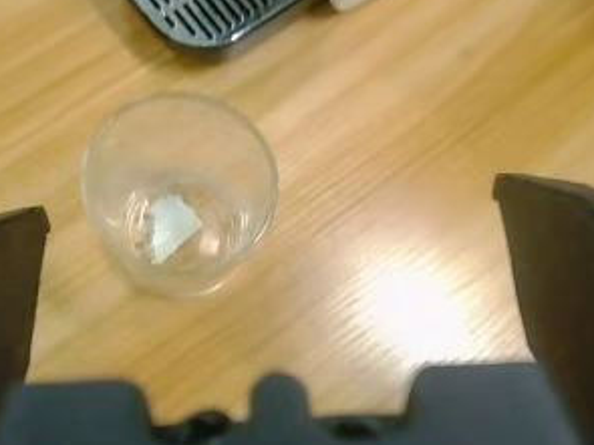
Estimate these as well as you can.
Measured from the camera, the closer of pixel (x=454, y=216) and pixel (x=121, y=299) is pixel (x=121, y=299).
The scene depth at pixel (x=67, y=77) is 30.4 cm.
The z-distance from the camera to pixel (x=361, y=180) is 32.2 cm.
